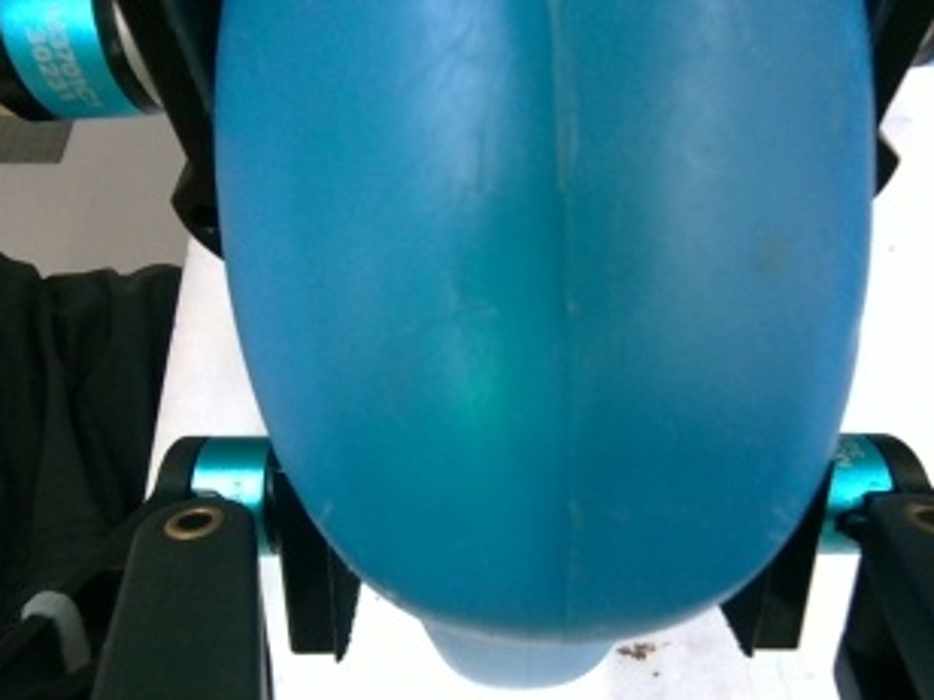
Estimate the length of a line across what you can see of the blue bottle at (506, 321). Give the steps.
Physical size ~ 5.3 cm
Edges: (241, 321), (856, 321)
Apparent size = 856 - 241 = 615 px
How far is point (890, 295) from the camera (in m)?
0.36
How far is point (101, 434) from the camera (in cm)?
35.1
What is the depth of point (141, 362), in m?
0.38
